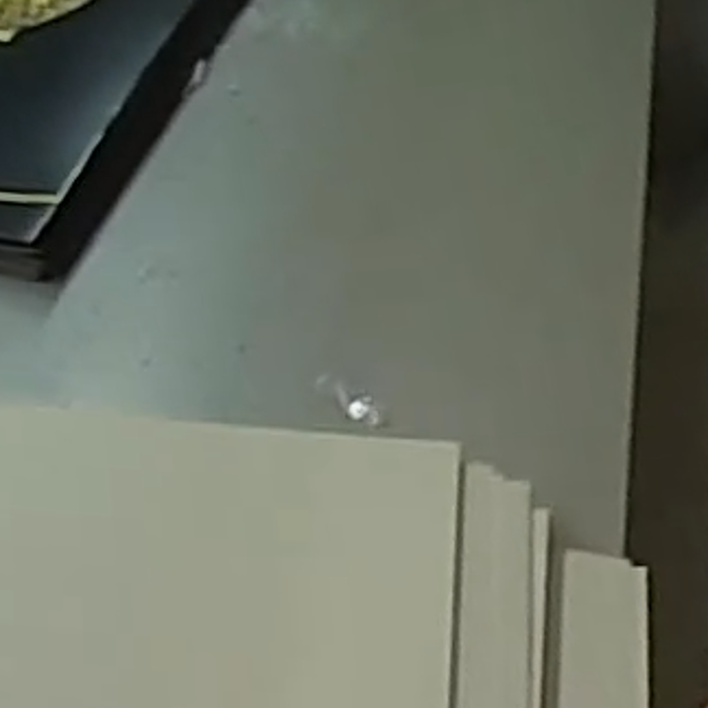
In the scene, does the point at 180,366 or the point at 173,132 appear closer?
the point at 180,366

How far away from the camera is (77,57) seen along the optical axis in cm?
75.4

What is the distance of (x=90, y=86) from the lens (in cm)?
73.0

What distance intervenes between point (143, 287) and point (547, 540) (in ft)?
0.824

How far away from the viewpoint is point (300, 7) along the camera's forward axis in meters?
0.826

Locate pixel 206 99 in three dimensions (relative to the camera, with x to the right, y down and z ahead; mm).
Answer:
(-88, -151, 766)

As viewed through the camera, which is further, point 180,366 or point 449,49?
point 449,49

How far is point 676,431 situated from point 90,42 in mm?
1198

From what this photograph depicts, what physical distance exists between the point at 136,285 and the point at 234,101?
16.1cm

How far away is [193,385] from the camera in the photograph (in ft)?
2.070

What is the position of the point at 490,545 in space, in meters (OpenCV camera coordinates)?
(0.057, 0.080, 0.549)

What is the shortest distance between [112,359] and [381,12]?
338mm

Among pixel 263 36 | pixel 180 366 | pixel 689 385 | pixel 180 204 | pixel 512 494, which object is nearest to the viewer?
pixel 512 494

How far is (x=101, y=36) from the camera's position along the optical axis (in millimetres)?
774

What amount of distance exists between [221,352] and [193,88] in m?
0.213

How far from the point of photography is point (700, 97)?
1.747m

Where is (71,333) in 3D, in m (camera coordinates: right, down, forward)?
(-0.142, -0.011, 0.639)

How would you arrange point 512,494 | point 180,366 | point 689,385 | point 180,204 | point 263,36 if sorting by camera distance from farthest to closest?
point 689,385
point 263,36
point 180,204
point 180,366
point 512,494

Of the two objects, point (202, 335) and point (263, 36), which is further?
point (263, 36)

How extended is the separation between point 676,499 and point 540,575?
3.983ft

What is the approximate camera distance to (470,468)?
55.0 centimetres

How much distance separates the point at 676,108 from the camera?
67.28 inches

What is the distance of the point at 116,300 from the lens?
0.660 meters
